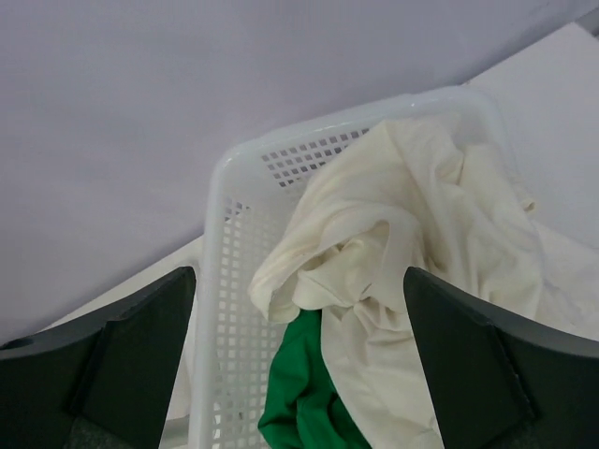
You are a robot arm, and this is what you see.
With the green garment @ (299, 393) as the reference, the cream t-shirt @ (421, 206) lies to the right in the picture.
In this shot, the vertical image direction of the cream t-shirt @ (421, 206) with respect to the green garment @ (299, 393) is up.
Pushing the white basket @ (217, 215) to the cream t-shirt @ (421, 206) moves it, in depth from the camera, closer
If the white basket @ (217, 215) were picked up and set down at the cream t-shirt @ (421, 206), it would have traveled across the image to the right.
The way the green garment @ (299, 393) must go, vertically in the frame, to land at the white basket @ (217, 215) is up.
